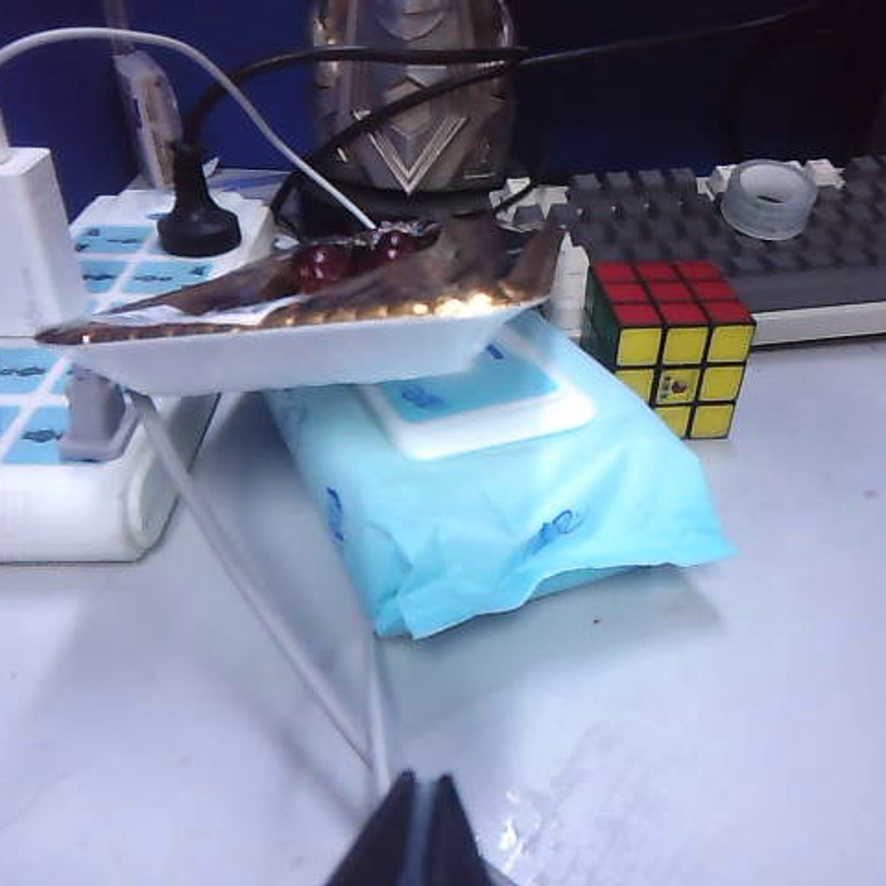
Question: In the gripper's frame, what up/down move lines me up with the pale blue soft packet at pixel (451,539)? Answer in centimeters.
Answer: down by 5.9cm

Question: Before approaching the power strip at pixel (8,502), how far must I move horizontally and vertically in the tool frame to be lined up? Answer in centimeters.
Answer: left by 15.3cm, then down by 6.9cm

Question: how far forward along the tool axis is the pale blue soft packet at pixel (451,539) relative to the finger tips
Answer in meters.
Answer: around 0.129m

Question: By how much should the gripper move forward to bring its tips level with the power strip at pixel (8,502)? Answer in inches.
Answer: around 6.4in

